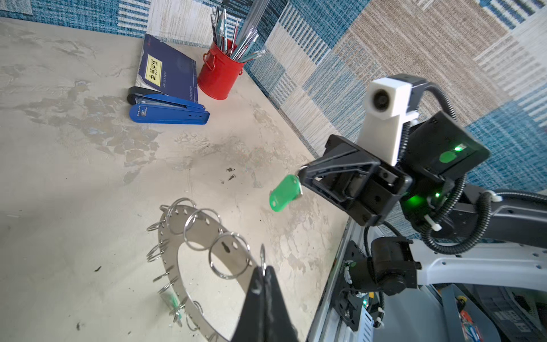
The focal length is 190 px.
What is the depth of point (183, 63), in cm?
51.8
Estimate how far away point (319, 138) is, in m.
0.73
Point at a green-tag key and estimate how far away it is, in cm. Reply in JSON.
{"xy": [285, 194], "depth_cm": 20.1}
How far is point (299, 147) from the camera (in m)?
0.66
